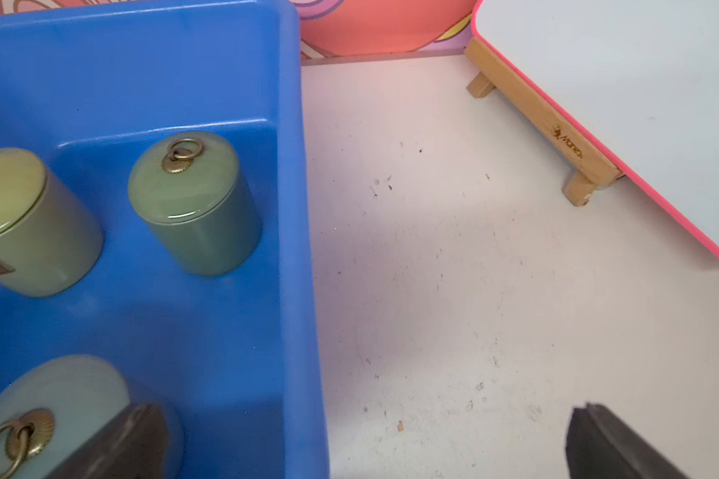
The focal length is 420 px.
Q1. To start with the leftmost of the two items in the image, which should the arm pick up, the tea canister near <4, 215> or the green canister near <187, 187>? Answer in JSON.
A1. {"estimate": "the tea canister"}

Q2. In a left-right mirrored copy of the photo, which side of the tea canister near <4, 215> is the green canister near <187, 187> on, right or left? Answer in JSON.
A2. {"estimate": "left"}

